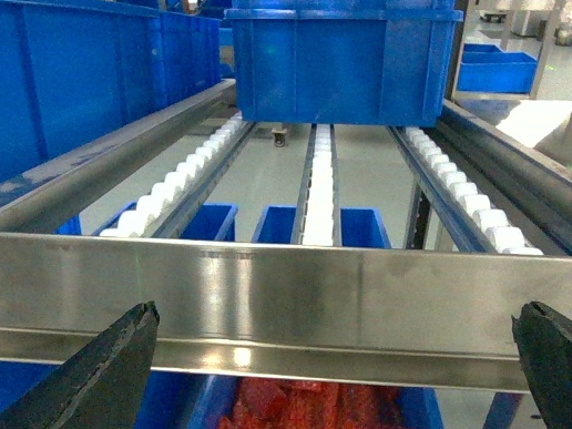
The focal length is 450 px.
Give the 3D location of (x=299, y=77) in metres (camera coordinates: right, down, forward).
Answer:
(0.021, -0.212, 0.687)

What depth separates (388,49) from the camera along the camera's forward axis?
653 mm

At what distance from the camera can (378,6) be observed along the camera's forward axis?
63.3cm

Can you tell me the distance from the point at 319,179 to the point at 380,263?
21.4cm

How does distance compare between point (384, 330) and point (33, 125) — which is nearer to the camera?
point (384, 330)

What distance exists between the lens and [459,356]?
266 millimetres

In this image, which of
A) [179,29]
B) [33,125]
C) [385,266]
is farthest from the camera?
[179,29]

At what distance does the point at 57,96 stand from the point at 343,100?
0.40 metres

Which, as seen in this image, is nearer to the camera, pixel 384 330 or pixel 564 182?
pixel 384 330

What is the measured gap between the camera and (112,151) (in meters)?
0.47

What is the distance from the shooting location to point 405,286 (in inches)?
9.84

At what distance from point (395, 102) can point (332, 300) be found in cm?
50.2

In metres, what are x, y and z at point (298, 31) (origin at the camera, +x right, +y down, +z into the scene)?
(0.019, -0.271, 0.658)

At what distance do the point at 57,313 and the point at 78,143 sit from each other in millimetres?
290

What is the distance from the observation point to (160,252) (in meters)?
0.26

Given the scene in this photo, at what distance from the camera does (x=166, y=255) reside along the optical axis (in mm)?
257

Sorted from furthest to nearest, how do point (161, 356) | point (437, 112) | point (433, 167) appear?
point (437, 112), point (433, 167), point (161, 356)

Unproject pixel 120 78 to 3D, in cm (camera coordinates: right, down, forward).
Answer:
(-22.5, -18.5, 60.6)

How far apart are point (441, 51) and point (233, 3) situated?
1.040 feet

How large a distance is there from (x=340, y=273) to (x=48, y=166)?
292 mm

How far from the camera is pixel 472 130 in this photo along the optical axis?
595 millimetres

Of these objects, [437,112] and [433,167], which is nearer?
[433,167]

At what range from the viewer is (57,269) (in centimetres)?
26.7
